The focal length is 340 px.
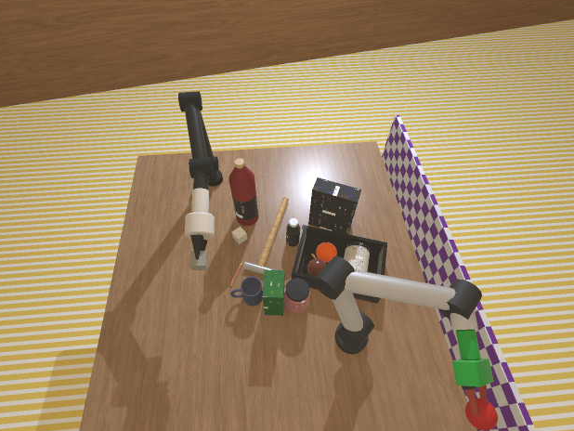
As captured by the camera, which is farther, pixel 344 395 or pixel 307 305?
pixel 307 305

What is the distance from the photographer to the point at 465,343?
0.843 meters

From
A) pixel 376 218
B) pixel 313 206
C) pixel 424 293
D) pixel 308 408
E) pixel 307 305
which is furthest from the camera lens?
pixel 376 218

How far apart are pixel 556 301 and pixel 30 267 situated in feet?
11.097

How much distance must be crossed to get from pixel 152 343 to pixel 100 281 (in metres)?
1.360

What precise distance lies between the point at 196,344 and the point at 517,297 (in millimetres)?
2051

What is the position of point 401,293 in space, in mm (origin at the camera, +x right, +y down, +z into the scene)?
(288, 195, 864)

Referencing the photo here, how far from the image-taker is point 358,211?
1.380m

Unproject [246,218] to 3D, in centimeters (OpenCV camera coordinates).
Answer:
(-15.2, 1.3, 129.3)

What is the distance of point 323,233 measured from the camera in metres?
1.241

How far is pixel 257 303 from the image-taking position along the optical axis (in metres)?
1.142

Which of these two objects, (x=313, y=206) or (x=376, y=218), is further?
(x=376, y=218)

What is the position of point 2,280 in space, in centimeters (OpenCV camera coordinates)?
(-183.1, 42.2, 219.1)

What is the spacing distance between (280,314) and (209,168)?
519 millimetres

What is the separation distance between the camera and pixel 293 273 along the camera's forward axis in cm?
113.8

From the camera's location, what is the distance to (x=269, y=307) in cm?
107.7

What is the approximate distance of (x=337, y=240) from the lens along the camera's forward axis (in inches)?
49.33

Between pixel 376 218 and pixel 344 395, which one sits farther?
pixel 376 218

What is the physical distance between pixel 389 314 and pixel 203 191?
718 mm

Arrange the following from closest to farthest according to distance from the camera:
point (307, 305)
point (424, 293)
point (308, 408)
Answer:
point (424, 293) < point (308, 408) < point (307, 305)

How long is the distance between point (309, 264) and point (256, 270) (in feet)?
0.615

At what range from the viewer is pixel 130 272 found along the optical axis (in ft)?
3.987

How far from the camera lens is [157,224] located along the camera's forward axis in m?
1.334
